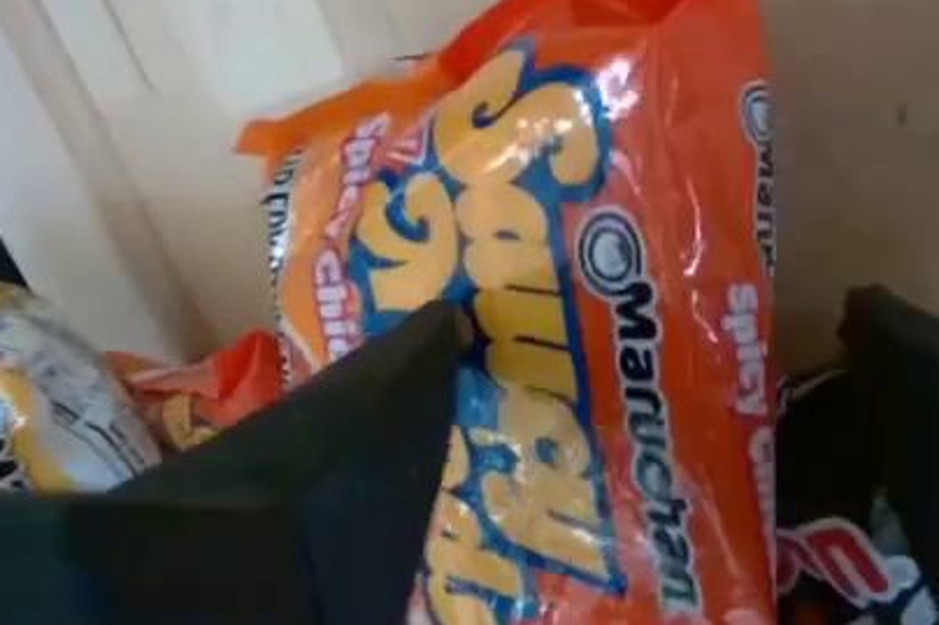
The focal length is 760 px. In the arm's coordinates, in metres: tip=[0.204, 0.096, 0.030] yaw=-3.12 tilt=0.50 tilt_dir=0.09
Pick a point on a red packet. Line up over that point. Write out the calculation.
Red packet: pixel (572, 296)
Spot straight below the gripper: (644, 340)
Offset right in the image ≈ -0.003 m
Offset up in the image ≈ 0.014 m
Image right, in the arm's axes = (cos(yaw), sin(yaw)) = (cos(-3.12), sin(-3.12)) = (-1.000, -0.022)
Image up, in the arm's axes = (-sin(yaw), cos(yaw)) = (0.022, -1.000)
Move = offset right * image right + offset up * image up = -0.003 * (-1.000, -0.022) + 0.014 * (0.022, -1.000) = (0.003, -0.014) m
Goal = tip + move = (0.204, 0.096) + (0.003, -0.014) = (0.207, 0.082) m
Length of the move = sqrt(0.003^2 + (-0.014)^2) = 0.014 m
Lined up before the move (within 0.02 m)? 0.014 < 0.02, so yes
